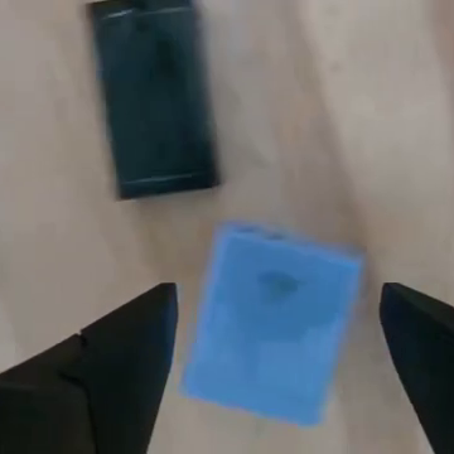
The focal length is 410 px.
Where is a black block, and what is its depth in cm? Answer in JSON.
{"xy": [154, 112], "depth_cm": 11.9}
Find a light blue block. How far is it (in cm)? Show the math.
Location: (269, 320)
Edges: (250, 411), (294, 236)
Size in the image = sqrt((294 - 250)^2 + (411 - 236)^2) = 180 px
Actual size ≈ 5.2 cm
Depth = focal length * actual size / size in the image = 410 * 5.2 / 180 = 11.8 cm
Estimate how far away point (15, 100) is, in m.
0.137
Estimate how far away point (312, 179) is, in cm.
13.5
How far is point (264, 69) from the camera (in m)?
0.131
